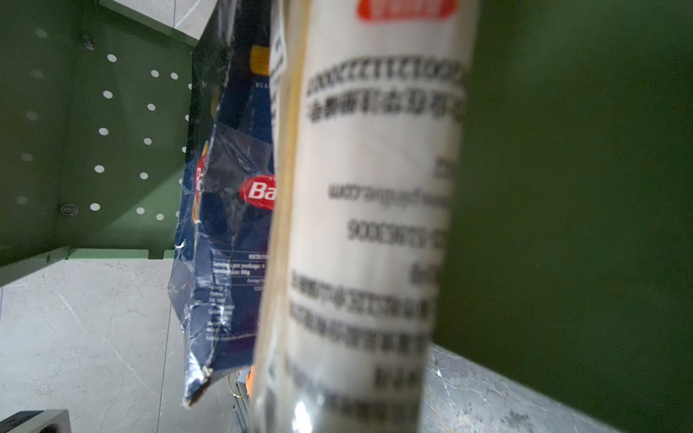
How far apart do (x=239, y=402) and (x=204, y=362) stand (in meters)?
0.678

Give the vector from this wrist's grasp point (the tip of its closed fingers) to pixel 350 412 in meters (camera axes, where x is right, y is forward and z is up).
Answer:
(0.005, -0.045, 0.013)

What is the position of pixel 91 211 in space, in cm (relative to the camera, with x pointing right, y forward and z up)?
(-20.1, 20.3, 0.4)

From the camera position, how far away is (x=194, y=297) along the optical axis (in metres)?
0.108

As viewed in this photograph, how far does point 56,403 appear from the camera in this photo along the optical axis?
1.533 feet

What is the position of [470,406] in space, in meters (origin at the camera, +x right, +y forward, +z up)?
(0.108, 0.189, -0.139)

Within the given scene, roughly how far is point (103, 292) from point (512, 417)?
2.218 ft

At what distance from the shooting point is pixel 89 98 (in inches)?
7.86

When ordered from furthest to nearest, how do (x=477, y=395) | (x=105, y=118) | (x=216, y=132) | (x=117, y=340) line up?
(x=117, y=340) → (x=105, y=118) → (x=477, y=395) → (x=216, y=132)

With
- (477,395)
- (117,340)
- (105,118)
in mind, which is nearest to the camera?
(477,395)

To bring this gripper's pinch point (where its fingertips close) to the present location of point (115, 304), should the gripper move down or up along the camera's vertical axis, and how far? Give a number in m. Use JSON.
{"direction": "down", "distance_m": 0.122}

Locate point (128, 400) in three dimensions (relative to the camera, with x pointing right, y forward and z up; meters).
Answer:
(-0.447, 0.534, -0.381)

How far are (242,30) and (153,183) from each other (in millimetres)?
181

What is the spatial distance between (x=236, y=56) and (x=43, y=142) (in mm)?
188

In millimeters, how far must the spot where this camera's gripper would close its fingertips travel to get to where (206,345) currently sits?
57

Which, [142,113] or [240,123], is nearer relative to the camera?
[240,123]

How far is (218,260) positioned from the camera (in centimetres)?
10.7

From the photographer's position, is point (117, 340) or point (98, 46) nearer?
point (98, 46)

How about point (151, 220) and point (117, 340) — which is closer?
point (151, 220)

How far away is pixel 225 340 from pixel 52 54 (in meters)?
0.240

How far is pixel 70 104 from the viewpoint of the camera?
0.193 meters

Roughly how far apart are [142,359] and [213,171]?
65.6cm

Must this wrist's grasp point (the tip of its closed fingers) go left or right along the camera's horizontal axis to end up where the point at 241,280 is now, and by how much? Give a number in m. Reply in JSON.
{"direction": "left", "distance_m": 0.040}

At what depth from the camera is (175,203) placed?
0.239 m

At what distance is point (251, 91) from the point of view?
0.113 m

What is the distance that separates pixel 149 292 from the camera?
54.0 centimetres

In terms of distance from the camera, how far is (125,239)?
0.215 meters
